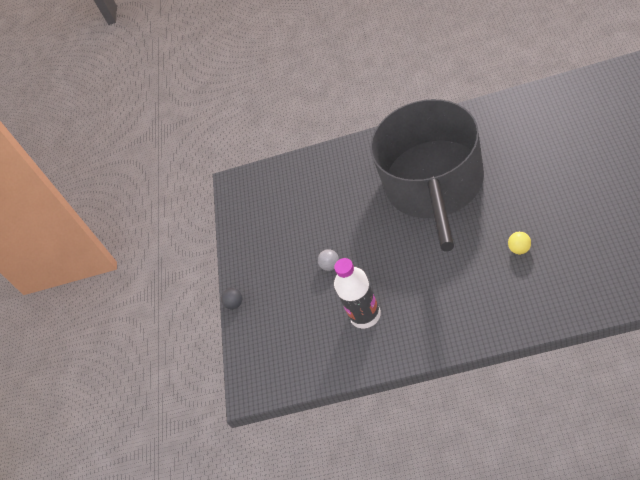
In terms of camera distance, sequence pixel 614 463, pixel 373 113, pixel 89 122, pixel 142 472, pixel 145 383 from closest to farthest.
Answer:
1. pixel 614 463
2. pixel 142 472
3. pixel 145 383
4. pixel 373 113
5. pixel 89 122

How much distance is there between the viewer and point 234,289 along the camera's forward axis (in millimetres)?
1526

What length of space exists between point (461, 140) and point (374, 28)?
1797 mm

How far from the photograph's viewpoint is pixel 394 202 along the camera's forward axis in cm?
156.2

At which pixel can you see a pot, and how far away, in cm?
(426, 154), 163.1 cm

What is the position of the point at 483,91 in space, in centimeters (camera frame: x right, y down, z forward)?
(58.3, -52.9, 292.3)

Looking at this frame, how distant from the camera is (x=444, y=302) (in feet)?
4.685

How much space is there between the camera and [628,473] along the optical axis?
2036mm

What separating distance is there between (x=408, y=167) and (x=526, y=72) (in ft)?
4.863

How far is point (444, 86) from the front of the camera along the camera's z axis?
9.809 ft

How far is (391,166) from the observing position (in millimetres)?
1638

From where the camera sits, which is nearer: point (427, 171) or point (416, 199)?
point (416, 199)

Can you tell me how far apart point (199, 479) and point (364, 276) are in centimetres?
123.3

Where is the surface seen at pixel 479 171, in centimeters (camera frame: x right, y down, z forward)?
(29.5, -12.7, 151.9)

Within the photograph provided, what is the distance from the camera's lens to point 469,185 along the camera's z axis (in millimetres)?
1504

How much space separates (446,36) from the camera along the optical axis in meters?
3.142

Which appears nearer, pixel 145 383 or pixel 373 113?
pixel 145 383

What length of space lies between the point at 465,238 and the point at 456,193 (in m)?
0.084
